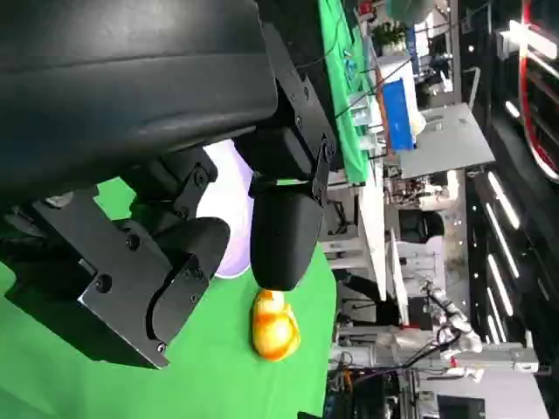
Along the viewing direction, how far away is the surface at (395, 343)? -> 2.68 m.
How far away from the viewer does the surface at (3, 342) sit? -> 0.20 m.
What's the distance from my viewpoint to the surface at (438, 346)? -> 2.51 m.
How much distance separates the camera from the surface at (175, 394)? -> 0.32 m.
Measured from the camera, is the surface at (329, 36) farther than the surface at (488, 19)? -> No.
